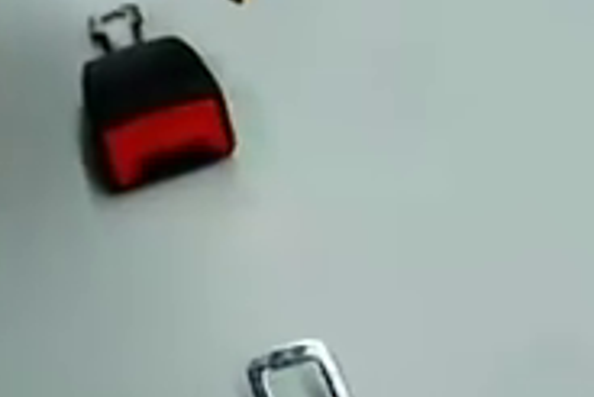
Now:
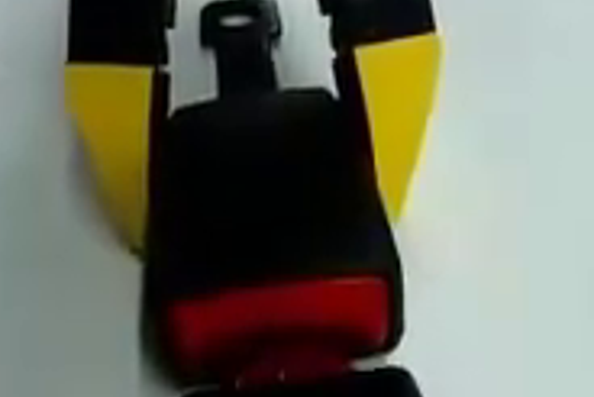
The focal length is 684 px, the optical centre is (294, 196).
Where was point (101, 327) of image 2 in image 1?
[59, 185]
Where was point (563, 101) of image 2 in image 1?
[323, 22]
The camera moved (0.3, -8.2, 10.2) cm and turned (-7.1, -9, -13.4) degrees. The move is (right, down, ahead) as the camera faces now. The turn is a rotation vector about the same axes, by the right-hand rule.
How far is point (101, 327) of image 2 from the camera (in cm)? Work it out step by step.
In image 1: (59, 185)
Lens distortion: too large to triangulate
Depth by eye ≈ 15.4 cm
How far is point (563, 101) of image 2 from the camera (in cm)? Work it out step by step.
In image 1: (323, 22)
Lens distortion: too large to triangulate
Depth by eye ≈ 20.3 cm
